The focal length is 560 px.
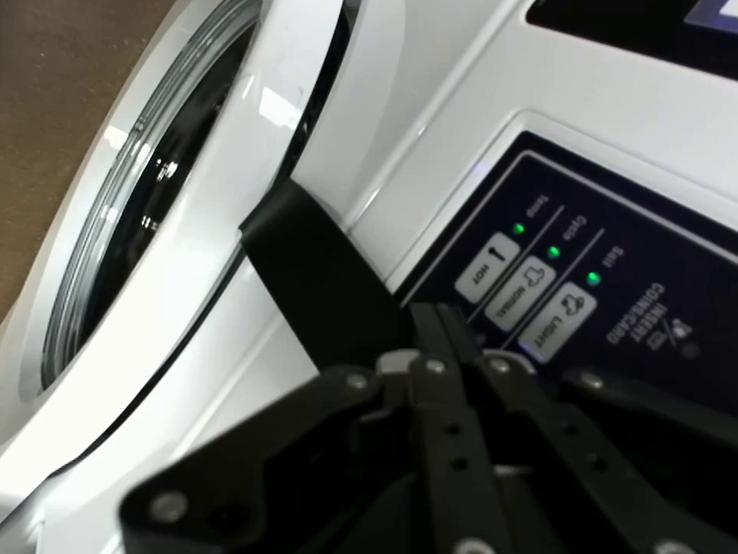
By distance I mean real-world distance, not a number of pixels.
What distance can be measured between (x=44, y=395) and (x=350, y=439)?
1.013 feet

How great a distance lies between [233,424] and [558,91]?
0.19 metres

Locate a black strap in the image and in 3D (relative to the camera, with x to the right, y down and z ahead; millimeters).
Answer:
(326, 278), at (-17, 0, 217)

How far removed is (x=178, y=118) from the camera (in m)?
0.59

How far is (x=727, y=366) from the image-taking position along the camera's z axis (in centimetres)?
13.6

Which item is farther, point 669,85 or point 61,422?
point 61,422

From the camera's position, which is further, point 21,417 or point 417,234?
point 21,417

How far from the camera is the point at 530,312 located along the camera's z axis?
171 mm

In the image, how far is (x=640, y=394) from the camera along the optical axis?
0.388 feet

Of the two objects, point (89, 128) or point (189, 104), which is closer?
point (189, 104)

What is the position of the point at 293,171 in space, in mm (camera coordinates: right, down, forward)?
(-42, -59, 310)

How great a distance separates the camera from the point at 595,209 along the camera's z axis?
0.554 ft

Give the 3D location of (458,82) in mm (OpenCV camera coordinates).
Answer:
(35, -78, 228)

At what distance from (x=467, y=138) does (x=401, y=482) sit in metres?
0.15

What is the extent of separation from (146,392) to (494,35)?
0.26 meters

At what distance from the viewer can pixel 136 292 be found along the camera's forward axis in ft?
0.98

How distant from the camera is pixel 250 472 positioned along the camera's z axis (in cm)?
9.2

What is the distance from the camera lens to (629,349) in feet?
0.49
